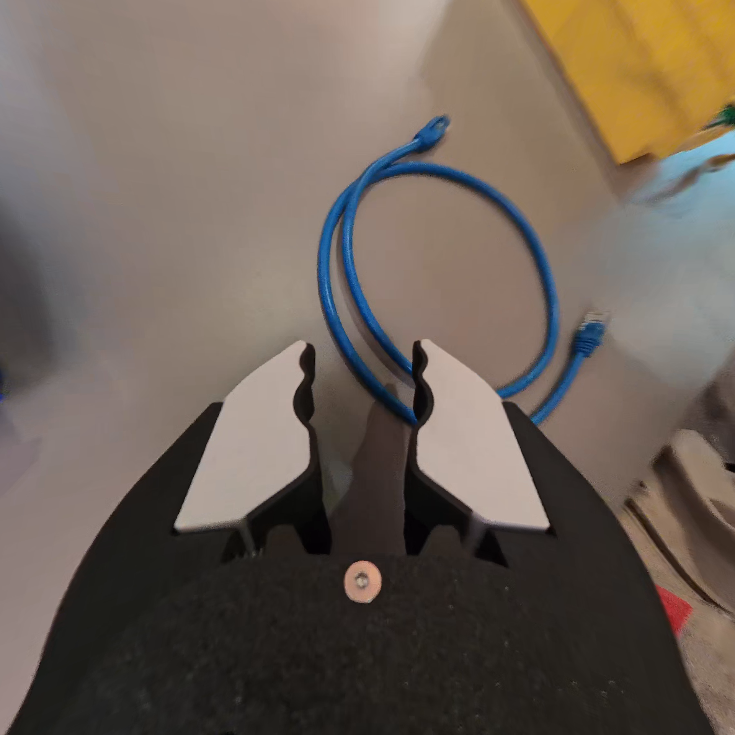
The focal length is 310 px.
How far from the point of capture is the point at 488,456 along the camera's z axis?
0.244 feet

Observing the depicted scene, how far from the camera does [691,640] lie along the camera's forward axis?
0.18 m

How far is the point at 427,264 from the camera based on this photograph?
0.19m

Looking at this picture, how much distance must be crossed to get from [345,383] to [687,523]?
0.27 meters

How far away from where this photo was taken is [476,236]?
0.21 metres

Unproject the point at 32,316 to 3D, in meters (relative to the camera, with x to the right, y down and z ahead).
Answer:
(-0.133, -0.020, 0.122)

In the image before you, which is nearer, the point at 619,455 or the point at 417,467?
the point at 417,467

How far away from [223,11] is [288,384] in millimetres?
238

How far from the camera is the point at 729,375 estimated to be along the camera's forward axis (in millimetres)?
1461

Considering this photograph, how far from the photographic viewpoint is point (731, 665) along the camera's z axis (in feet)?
0.56

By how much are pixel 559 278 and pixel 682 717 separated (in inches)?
9.76

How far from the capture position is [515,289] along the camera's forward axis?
216 millimetres

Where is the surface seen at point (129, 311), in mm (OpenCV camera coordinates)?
(-103, -24, 134)

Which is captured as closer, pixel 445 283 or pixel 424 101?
pixel 445 283

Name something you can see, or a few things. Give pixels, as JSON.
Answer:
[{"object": "blue cord", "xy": [541, 251]}]

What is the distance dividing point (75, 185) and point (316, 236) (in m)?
0.11

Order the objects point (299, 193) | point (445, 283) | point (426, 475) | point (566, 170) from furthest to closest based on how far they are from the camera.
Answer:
point (566, 170), point (445, 283), point (299, 193), point (426, 475)

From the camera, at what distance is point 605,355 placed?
0.23 meters
